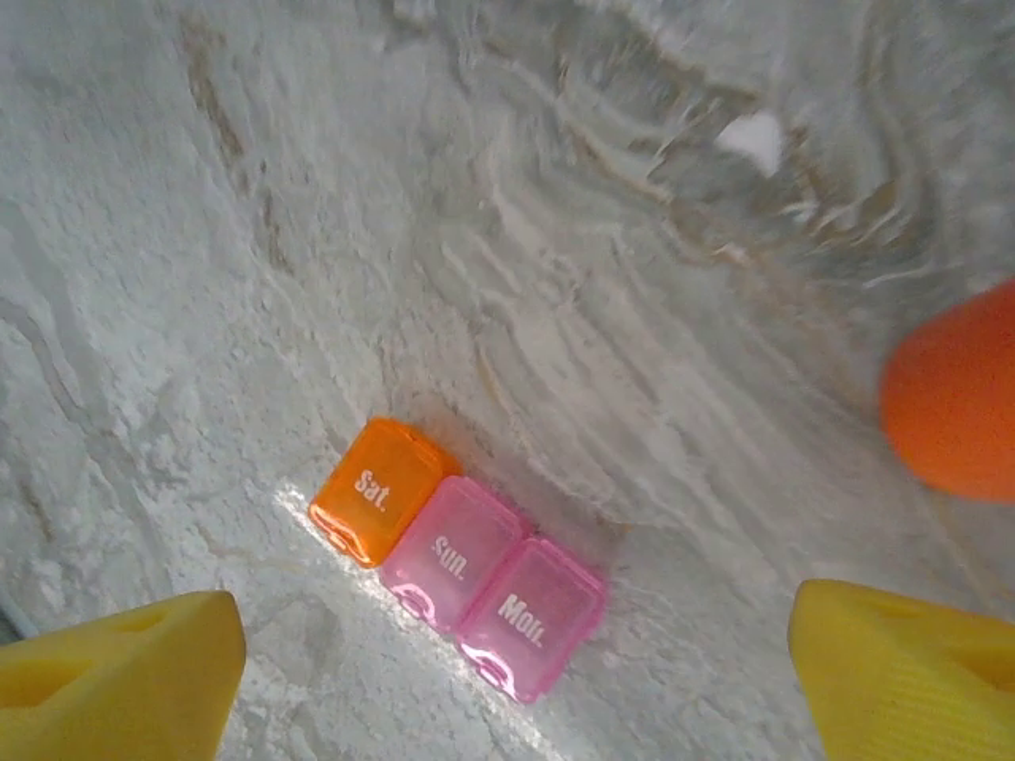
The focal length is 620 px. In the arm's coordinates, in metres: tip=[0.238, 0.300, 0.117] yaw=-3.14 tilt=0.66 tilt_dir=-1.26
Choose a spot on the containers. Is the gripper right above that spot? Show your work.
Containers: pixel (451, 554)
Going straight down, the gripper lands at: (581, 561)
Error right in the image ≈ -0.037 m
Error up in the image ≈ 0.002 m
Image right, in the arm's axes = (cos(yaw), sin(yaw)) = (cos(-3.14), sin(-3.14)) = (-1.000, -0.002)
Image up, in the arm's axes = (-sin(yaw), cos(yaw)) = (0.002, -1.000)
Move = error right × image right + error up × image up = -0.037 × (-1.000, -0.002) + 0.002 × (0.002, -1.000) = (0.037, -0.002) m
New position = tip + move = (0.238, 0.300) + (0.037, -0.002) = (0.275, 0.298) m
Distance to move = √(0.037² + (-0.002)²) = 0.037 m
Lined up (within 0.02 m)? 0.037 ≥ 0.02, so no
